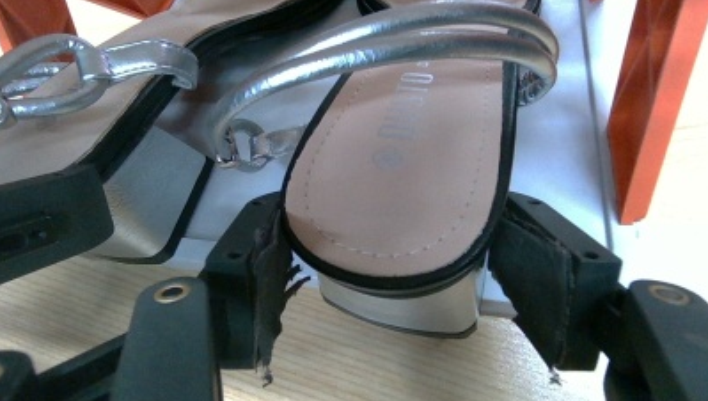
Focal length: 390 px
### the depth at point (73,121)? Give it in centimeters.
12.2

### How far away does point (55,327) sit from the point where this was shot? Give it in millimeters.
161

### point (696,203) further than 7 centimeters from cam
Yep

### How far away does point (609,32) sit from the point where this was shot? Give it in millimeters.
158

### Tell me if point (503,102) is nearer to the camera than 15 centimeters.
Yep

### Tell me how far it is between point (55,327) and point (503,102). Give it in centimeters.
19.0

